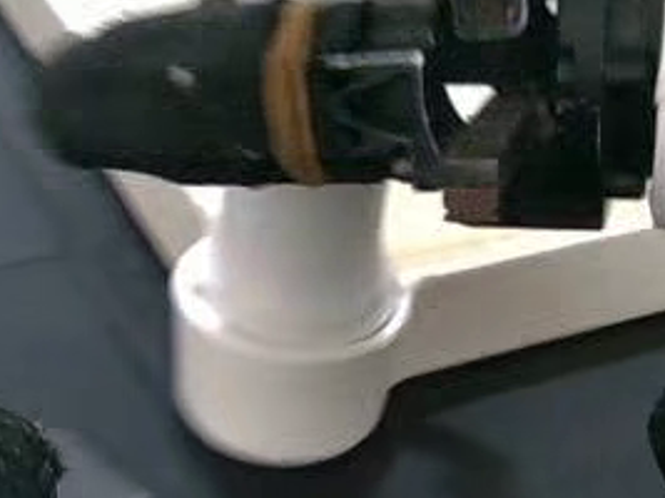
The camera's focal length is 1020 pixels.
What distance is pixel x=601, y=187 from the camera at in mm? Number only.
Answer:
180
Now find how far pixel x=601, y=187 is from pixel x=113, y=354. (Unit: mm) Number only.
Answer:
151
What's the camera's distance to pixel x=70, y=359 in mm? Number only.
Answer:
277
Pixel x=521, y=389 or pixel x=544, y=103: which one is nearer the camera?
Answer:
pixel x=544, y=103
